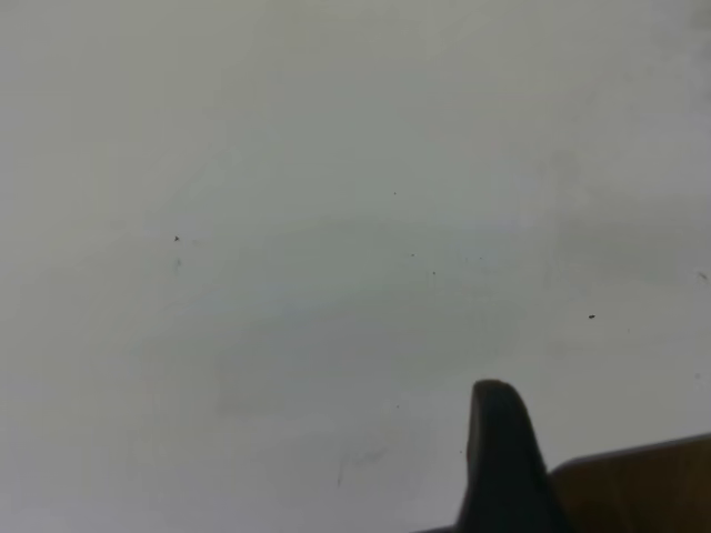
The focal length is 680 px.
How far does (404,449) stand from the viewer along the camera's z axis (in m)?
0.423

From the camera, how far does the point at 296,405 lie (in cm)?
43.8

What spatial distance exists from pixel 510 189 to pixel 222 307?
8.86 inches

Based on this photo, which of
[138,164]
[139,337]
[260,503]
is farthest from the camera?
[138,164]

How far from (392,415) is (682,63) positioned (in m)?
0.367

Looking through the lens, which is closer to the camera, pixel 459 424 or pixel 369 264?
pixel 459 424

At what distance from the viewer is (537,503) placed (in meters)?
0.086

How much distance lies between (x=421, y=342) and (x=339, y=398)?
0.066 m

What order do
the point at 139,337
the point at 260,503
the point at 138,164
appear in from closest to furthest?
1. the point at 260,503
2. the point at 139,337
3. the point at 138,164

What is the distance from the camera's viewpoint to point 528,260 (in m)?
0.477

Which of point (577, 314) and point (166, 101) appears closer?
point (577, 314)

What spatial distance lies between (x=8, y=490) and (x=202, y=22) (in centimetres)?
39.5

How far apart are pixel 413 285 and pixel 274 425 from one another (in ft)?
0.436

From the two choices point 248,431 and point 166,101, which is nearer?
point 248,431

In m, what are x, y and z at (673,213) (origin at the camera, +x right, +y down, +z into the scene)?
(0.221, -0.043, 0.488)

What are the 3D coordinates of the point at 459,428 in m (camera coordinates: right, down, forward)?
(0.060, 0.096, 0.428)

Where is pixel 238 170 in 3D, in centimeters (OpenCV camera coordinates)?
(-9.5, -8.0, 52.1)

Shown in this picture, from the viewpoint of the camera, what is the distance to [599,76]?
0.545m

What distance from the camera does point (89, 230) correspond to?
503 millimetres

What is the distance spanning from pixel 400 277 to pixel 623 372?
0.158 m

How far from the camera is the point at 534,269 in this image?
0.474m

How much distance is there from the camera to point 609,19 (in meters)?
0.570

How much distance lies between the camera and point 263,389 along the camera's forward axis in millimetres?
444
